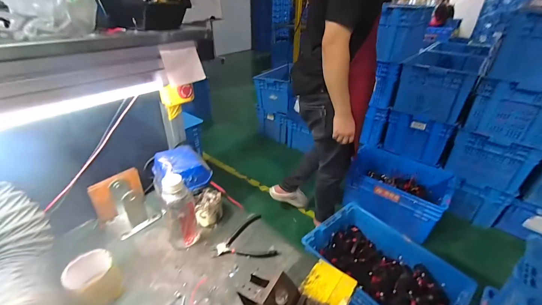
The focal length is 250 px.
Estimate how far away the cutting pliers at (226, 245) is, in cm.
62.6
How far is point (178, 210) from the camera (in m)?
0.54
